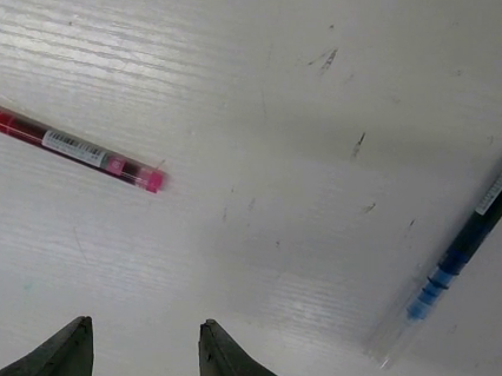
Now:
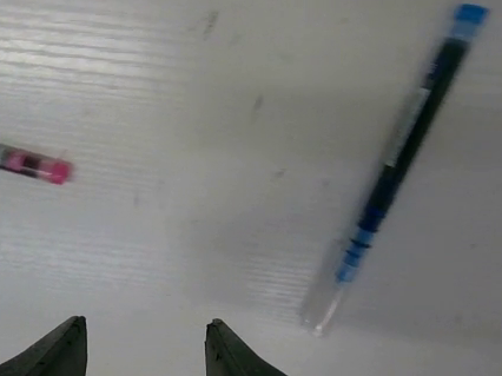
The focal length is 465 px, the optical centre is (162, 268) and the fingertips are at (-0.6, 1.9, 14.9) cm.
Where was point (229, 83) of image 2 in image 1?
[337, 117]
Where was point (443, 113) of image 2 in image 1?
out of view
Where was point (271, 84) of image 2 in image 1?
[379, 123]
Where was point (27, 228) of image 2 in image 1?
[112, 229]
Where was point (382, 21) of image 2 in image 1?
[497, 78]
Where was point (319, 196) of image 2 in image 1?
[403, 234]
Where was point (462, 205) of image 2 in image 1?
out of view
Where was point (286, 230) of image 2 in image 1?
[366, 262]
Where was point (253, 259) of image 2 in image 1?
[327, 286]
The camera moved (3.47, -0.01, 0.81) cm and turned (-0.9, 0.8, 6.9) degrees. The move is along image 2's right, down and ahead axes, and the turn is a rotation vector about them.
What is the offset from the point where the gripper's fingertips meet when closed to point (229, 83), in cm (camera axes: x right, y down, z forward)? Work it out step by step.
Same point in image 1: (337, 117)
Lens distortion: small
Without the rotation = (337, 117) rotated by (0.9, -0.8, -6.9) degrees = (311, 90)
Parallax in x = 311 - 229 = 82 px
Pixels from centre = 311 - 162 = 149 px
Depth = (focal length * move right - pixels from centre * move ahead) / parallax = (465 * 3.47 - 149 * 0.81) / 82 = (1613.55 - 120.69) / 82 = 1492.86 / 82 = 18.2 cm
Right of the camera = (x - centre x) * depth / focal length = (229 - 162) * 18.2 / 465 = 2.6 cm
Down from the camera = (y - centre y) * depth / focal length = (83 - 268) * 18.2 / 465 = -7.2 cm
Offset = (right, down, depth) - fingertips = (2.6, -7.2, 18.2) - (-0.6, 1.9, 14.9) = (3.2, -9.1, 3.3) cm
Between the fingers? no
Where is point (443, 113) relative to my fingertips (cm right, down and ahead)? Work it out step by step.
Same point in image 1: out of view, so can't triangulate
Depth ≈ 17.4 cm
Right of the camera ≈ 10.7 cm
Down from the camera ≈ -5.9 cm
Offset = (right, down, depth) - fingertips = (10.7, -5.9, 17.4) - (-0.6, 1.9, 14.9) = (11.3, -7.8, 2.5) cm
Between the fingers? no
